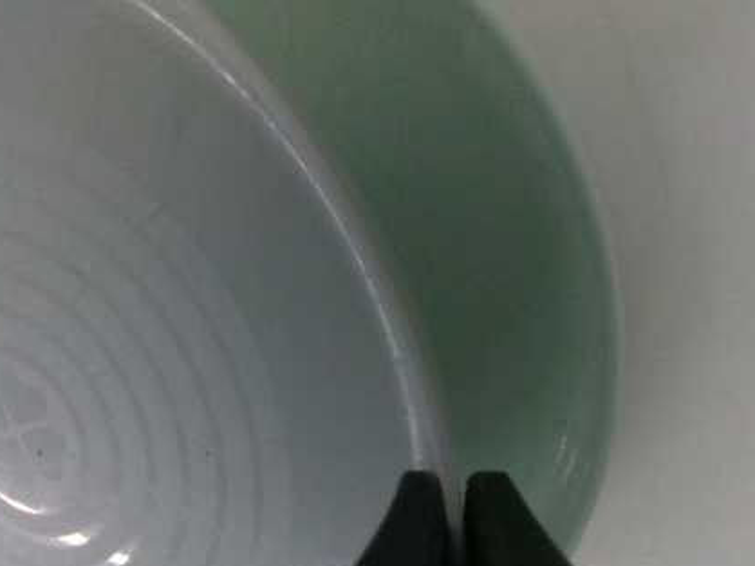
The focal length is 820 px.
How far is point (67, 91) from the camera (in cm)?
13.5
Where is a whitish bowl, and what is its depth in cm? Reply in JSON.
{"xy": [65, 362], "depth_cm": 15.5}
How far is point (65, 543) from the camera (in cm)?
17.0
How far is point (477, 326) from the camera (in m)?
0.182
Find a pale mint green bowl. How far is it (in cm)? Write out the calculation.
Pixel: (499, 272)
Opposite edges: (399, 270), (581, 172)
Apparent size = √((581 - 399)² + (270 - 172)²) = 207 px
Actual size ≈ 4.5 cm
Distance from the camera = focal length × actual size / apparent size = 820 × 4.5 / 207 = 17.8 cm
